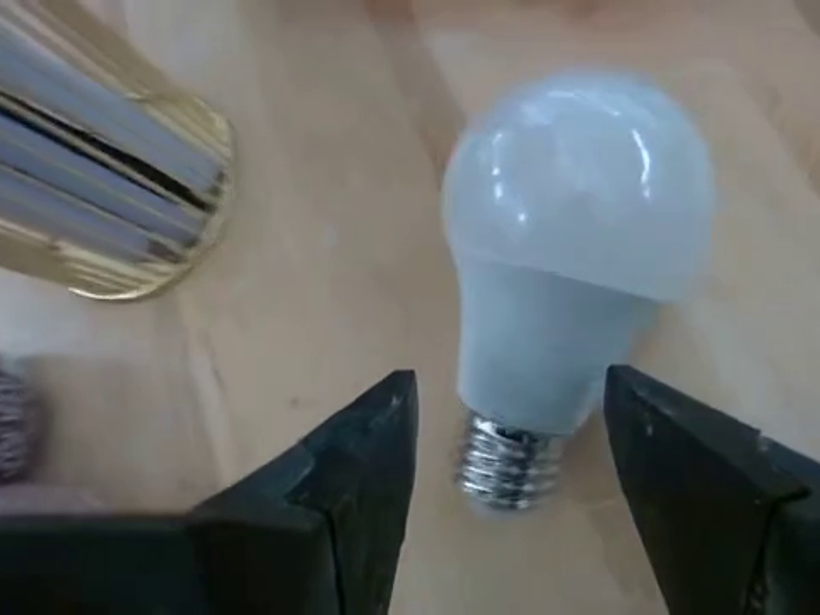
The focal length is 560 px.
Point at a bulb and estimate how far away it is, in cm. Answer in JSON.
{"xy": [579, 188], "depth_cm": 11.7}
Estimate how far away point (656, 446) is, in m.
0.085
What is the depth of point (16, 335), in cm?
19.0
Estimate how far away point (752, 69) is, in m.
0.153
